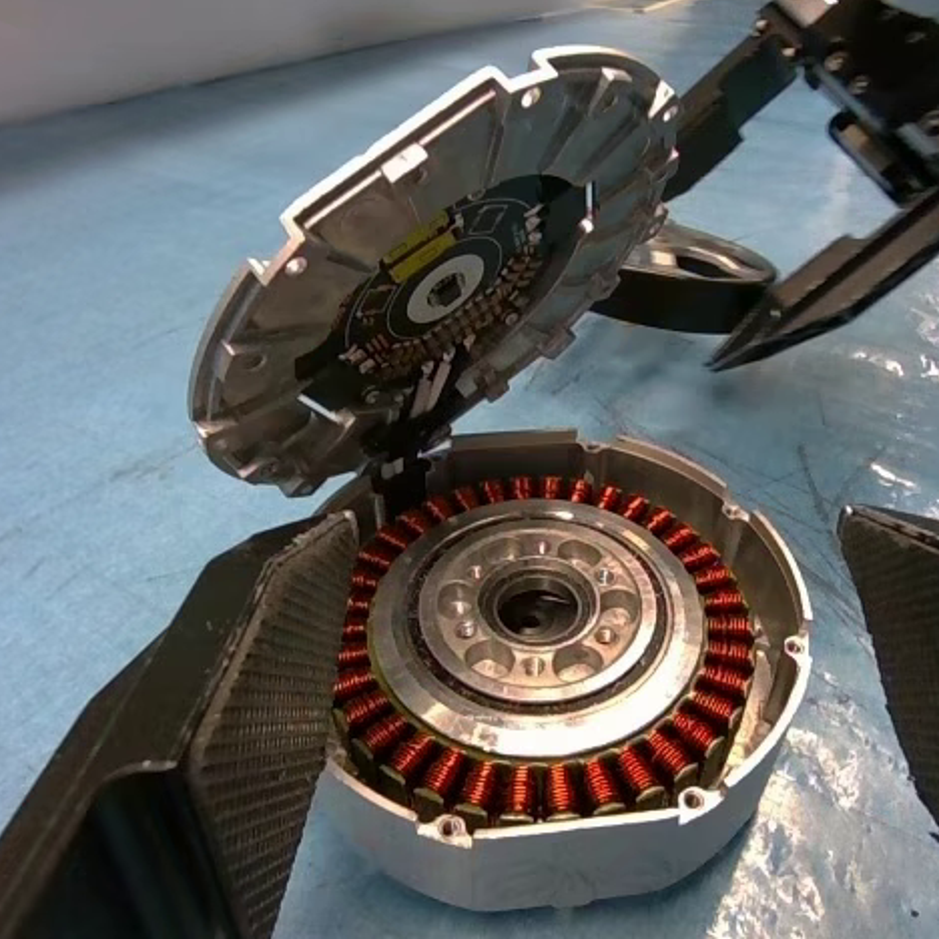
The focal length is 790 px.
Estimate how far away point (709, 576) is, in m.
0.130
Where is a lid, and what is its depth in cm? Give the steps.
Location: (440, 265)
Edge pixels: (202, 441), (673, 96)
Size in the image = √((673 - 202)² + (441 - 96)²) = 584 px
True size ≈ 7.8 cm
Depth = focal length × true size / size in the image = 790 × 7.8 / 584 = 10.6 cm
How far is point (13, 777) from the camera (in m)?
0.127
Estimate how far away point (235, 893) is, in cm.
6.5
